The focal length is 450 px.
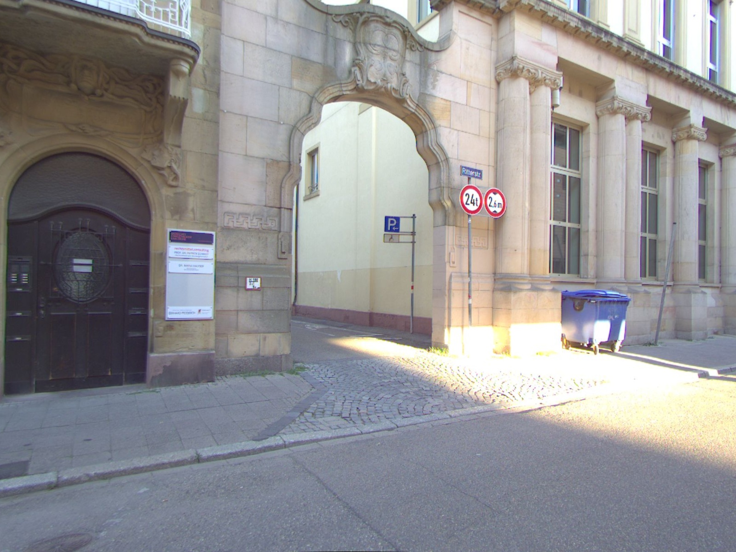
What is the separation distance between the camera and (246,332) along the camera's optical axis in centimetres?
697

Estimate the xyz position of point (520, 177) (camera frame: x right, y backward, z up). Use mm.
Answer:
(3187, -9624, 1992)

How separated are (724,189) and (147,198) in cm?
1731

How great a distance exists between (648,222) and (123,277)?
14281 millimetres

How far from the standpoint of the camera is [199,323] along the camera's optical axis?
6.30 metres

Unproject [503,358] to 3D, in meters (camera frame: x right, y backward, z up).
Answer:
(2.62, -8.81, -1.53)

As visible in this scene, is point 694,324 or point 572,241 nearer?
point 572,241

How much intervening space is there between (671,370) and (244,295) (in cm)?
785

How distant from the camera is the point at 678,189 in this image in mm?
13570

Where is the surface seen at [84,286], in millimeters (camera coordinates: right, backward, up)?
(-3766, -5920, -139)

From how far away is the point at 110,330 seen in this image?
6036 millimetres

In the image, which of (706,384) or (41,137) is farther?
(706,384)

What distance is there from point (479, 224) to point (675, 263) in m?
7.83

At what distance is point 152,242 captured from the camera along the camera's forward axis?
607cm

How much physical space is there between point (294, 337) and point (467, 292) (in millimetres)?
4033

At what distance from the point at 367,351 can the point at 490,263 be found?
10.8 feet

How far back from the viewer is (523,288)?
31.4 ft

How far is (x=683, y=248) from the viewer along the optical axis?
44.2ft

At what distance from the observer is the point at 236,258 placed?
7004 mm

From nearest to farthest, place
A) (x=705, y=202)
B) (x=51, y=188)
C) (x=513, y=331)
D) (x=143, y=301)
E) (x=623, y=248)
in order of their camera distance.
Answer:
(x=143, y=301)
(x=513, y=331)
(x=51, y=188)
(x=623, y=248)
(x=705, y=202)

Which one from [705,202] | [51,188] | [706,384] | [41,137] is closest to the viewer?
[41,137]

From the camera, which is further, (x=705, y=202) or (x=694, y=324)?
(x=705, y=202)

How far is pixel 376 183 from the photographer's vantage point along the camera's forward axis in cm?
1377
